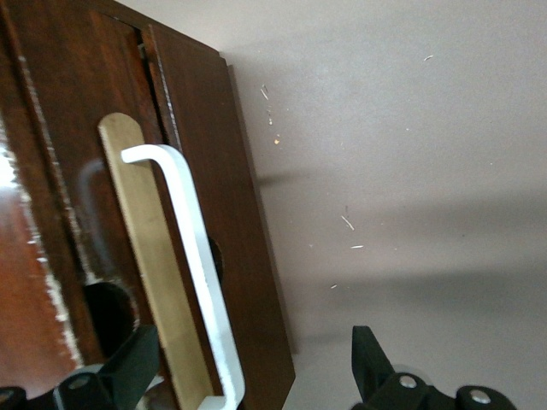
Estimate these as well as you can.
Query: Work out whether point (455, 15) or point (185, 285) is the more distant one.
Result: Point (455, 15).
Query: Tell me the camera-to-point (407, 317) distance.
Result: 0.305 m.
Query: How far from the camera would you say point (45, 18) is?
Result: 0.148 m.
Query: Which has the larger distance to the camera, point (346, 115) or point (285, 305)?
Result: Point (285, 305).
